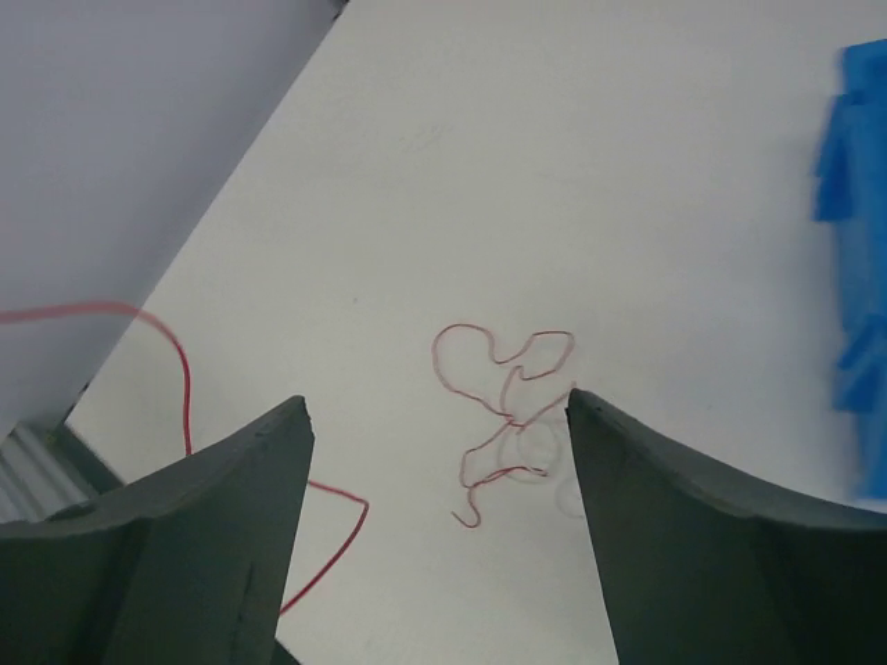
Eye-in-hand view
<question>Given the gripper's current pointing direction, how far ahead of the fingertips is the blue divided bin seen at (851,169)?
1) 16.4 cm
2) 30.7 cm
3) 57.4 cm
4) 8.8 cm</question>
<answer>1)</answer>
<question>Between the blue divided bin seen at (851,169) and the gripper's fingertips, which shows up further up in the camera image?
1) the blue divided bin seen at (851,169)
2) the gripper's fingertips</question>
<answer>1)</answer>
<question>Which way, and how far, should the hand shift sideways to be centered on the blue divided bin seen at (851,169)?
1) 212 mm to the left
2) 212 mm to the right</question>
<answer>2)</answer>
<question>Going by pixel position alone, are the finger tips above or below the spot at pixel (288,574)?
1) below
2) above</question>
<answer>2)</answer>
